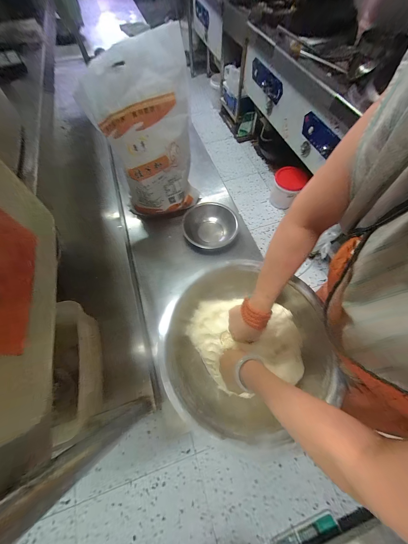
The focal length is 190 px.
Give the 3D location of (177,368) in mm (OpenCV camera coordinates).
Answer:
(-63, 232, 450)

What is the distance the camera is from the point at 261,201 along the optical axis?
1.718m

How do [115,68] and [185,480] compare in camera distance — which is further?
[185,480]

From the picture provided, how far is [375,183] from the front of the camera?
189mm

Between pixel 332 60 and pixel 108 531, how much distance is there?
2.764 meters

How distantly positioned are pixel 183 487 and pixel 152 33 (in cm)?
163.8

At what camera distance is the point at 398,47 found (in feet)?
3.063

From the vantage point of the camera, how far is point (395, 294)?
18.1cm

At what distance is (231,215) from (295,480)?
4.432 feet

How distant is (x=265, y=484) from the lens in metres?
0.953

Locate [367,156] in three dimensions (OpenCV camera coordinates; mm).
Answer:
(160, -112, 182)

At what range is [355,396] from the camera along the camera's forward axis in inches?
14.05

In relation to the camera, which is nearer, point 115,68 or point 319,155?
point 115,68

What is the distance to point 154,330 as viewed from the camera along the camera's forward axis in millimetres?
544

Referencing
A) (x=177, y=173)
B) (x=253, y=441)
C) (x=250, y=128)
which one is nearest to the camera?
(x=253, y=441)

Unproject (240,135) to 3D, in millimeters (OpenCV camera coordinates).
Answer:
(406, -1519, 2083)

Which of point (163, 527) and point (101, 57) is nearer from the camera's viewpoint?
point (101, 57)

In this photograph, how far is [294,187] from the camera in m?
1.402

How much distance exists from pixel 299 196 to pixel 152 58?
440 millimetres

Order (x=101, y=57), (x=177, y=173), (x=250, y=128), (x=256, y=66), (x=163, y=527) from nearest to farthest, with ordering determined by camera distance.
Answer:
(x=101, y=57), (x=177, y=173), (x=163, y=527), (x=256, y=66), (x=250, y=128)

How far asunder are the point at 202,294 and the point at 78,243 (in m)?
0.575

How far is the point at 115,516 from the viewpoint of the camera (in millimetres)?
891

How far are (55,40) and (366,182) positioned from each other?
1839mm
